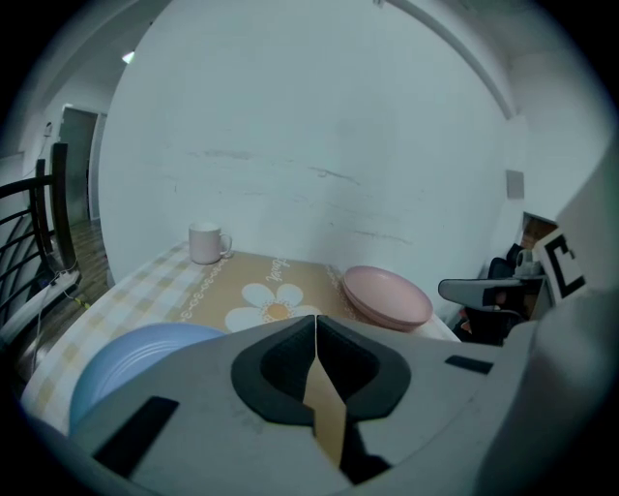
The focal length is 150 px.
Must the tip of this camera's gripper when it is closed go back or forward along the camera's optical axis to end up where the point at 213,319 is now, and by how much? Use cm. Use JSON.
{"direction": "forward", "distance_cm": 9.0}

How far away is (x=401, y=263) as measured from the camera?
550mm

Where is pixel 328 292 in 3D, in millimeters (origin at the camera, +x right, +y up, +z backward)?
(39, -115, -354)

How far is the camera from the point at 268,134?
33.6 cm

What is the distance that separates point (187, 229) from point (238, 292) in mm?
313

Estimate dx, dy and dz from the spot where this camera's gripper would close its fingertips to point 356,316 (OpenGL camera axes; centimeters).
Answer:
(8.6, -9.8, -18.1)

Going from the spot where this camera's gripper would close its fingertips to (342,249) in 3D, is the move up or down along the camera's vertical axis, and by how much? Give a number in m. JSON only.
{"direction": "up", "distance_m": 0.042}

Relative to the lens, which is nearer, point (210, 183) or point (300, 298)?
point (300, 298)

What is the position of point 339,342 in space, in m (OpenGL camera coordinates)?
(0.016, -0.056, -0.075)

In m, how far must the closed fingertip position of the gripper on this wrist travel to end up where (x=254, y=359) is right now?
0.069

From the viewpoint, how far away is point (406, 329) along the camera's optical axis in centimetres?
25.9

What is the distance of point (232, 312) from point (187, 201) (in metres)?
0.379

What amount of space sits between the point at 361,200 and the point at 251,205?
1.095 feet

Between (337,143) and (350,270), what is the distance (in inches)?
14.66

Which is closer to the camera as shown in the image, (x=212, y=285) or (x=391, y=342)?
(x=391, y=342)

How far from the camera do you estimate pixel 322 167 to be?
38.9cm

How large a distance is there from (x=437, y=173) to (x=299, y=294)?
26.41 inches

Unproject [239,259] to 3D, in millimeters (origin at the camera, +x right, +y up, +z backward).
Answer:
(-212, -38, -394)

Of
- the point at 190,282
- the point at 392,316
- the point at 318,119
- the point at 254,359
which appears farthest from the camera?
the point at 318,119

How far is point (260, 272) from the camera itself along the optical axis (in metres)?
0.363

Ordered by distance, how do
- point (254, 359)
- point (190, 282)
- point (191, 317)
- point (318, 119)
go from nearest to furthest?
point (254, 359)
point (191, 317)
point (190, 282)
point (318, 119)

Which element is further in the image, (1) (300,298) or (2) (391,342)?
(1) (300,298)

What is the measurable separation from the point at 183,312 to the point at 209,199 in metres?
0.324

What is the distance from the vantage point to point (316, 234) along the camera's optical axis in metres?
0.455

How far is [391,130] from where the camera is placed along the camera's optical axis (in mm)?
367

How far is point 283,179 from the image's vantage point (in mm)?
387

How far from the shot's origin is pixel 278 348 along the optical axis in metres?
0.062
